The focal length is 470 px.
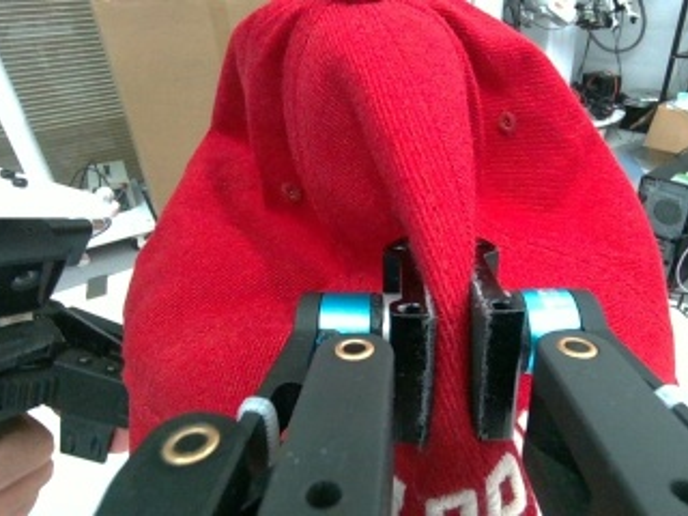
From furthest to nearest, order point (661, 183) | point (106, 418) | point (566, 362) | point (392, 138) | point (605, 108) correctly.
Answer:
point (605, 108), point (661, 183), point (106, 418), point (392, 138), point (566, 362)

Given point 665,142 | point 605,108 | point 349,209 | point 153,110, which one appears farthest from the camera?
point 605,108

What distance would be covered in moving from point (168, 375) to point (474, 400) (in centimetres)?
7.4

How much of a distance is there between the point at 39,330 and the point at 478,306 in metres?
0.169

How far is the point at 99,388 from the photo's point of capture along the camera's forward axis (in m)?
0.172

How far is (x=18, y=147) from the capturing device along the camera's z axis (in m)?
2.323

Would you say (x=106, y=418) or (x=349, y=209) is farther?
(x=106, y=418)

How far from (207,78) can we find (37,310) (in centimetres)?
176.7

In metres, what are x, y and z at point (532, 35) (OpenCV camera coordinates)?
(1.113, -1.317, 2.659)

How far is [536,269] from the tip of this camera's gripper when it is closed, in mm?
40

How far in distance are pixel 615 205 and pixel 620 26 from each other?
336.5 centimetres

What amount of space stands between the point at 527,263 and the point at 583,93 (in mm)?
3141

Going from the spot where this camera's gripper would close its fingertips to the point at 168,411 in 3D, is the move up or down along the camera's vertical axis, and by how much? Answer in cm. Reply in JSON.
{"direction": "down", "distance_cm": 2.8}

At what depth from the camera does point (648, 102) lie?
256.7cm

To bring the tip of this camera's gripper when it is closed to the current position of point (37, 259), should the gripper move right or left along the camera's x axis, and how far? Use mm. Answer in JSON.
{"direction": "left", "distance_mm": 128}

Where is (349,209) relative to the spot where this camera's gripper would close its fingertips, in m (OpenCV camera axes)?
(-0.017, -0.022, 0.024)

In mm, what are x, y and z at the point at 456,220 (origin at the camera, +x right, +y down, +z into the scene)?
(23, -8, 94)

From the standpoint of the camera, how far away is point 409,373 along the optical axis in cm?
8.6

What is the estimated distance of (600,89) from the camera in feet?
9.101

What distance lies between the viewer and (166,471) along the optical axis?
0.054m

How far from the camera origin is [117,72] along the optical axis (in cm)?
169.9

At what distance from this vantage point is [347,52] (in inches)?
4.27

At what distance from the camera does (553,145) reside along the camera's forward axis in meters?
0.148

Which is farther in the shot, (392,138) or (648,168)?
(648,168)

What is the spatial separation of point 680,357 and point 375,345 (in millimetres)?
380

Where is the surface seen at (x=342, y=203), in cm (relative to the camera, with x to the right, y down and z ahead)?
(0.0, -1.6, 13.6)

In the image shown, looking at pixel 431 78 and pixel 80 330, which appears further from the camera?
pixel 80 330
